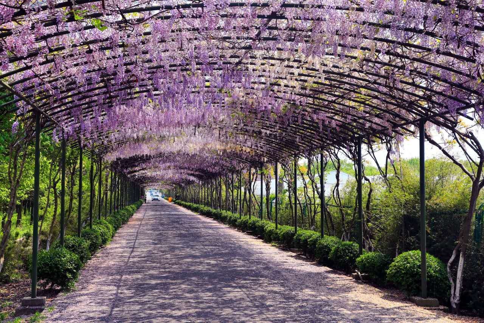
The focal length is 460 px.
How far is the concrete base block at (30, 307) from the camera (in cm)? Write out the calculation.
Edges: (15, 309), (45, 306)
Physical span ≈ 37.7 cm
Span in the image = √((45 − 15)² + (309 − 306)²) = 30 px
Depth = focal length × physical span / span in the image = 460 × 37.7 / 30 = 578.1 cm
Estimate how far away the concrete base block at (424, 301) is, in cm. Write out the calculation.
Edges: (410, 300), (439, 303)
Physical span ≈ 39.2 cm
Span in the image = √((439 − 410)² + (303 − 300)²) = 29 px
Depth = focal length × physical span / span in the image = 460 × 39.2 / 29 = 621.8 cm
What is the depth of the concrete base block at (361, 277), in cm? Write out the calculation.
Edges: (351, 275), (368, 277)
Physical span ≈ 30.6 cm
Span in the image = √((368 − 351)² + (277 − 275)²) = 17 px
Depth = focal length × physical span / span in the image = 460 × 30.6 / 17 = 828.0 cm
